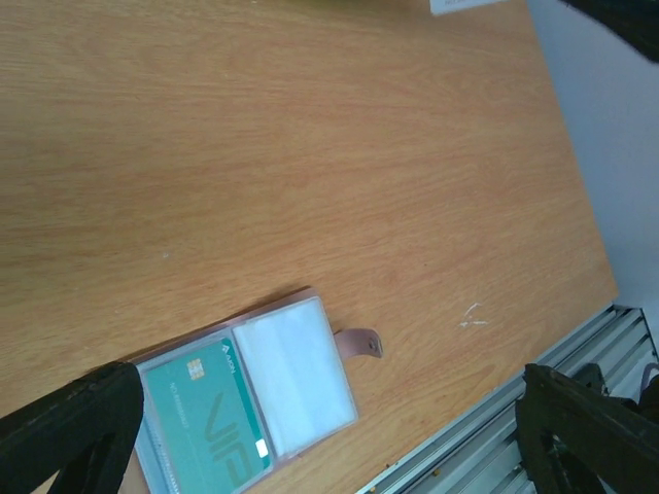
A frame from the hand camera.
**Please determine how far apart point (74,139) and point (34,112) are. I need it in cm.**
2.4 cm

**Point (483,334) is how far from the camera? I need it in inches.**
16.3 in

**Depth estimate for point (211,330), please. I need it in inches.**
10.2 in

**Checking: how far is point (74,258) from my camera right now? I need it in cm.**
22.6 cm

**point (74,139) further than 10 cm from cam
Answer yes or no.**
yes

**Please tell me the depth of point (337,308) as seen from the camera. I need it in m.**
0.319 m

